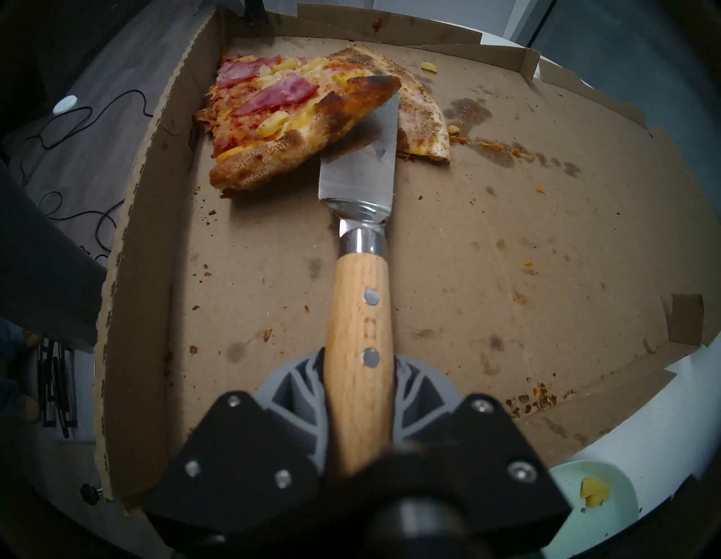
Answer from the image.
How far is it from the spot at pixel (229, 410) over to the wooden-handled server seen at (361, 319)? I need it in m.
They're about 0.05 metres apart.

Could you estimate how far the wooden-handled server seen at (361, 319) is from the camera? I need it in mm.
I'd estimate 106 millimetres.

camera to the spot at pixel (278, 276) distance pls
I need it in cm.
16 centimetres.

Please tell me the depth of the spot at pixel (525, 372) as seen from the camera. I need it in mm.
It's 157 millimetres away.

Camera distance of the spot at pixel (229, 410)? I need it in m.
Depth: 0.07 metres.

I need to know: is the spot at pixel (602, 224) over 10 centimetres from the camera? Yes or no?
Yes.

